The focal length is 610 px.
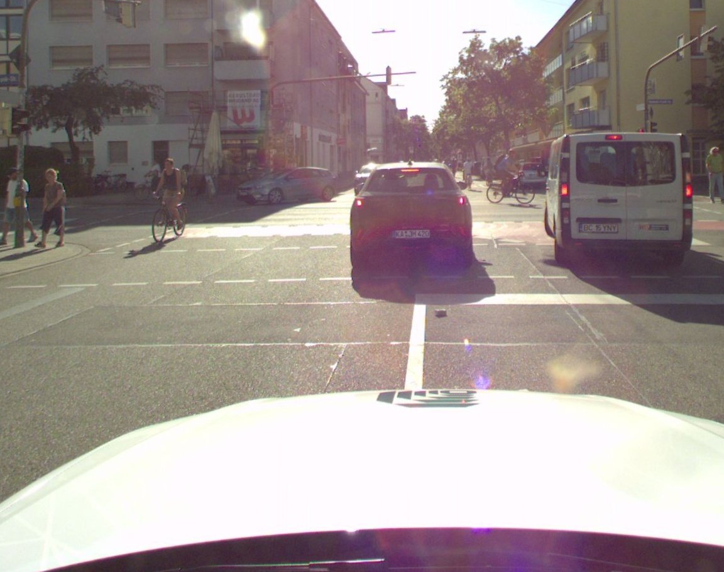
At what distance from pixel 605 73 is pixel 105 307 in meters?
32.9

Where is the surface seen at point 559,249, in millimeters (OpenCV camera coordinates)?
(2969, -535, 8977)

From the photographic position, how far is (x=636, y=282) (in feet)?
24.6

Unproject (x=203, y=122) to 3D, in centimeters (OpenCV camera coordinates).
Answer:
(-916, -943, 3542)

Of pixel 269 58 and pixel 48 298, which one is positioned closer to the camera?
pixel 48 298

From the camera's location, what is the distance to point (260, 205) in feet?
74.7

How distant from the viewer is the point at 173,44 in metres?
34.9

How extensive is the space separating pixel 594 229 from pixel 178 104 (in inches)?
1270

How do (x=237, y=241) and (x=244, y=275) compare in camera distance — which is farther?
(x=237, y=241)

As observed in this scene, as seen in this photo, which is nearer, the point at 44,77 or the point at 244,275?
the point at 244,275

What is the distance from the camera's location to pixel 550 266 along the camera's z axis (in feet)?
28.7

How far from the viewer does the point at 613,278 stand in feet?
25.7

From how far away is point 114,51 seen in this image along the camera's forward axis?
35580 mm

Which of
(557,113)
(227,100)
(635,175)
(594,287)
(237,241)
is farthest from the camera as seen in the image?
(557,113)

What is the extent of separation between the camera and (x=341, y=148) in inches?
2130

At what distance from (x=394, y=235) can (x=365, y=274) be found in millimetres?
662

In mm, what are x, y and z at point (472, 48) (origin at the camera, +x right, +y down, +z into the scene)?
(8026, -16892, 41481)

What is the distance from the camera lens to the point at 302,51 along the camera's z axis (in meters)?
36.5

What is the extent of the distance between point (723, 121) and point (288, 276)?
2798cm

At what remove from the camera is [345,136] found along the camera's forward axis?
56.5m

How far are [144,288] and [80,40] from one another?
33582 millimetres

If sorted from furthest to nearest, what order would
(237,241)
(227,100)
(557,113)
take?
1. (557,113)
2. (227,100)
3. (237,241)

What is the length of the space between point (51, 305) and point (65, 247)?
618 centimetres
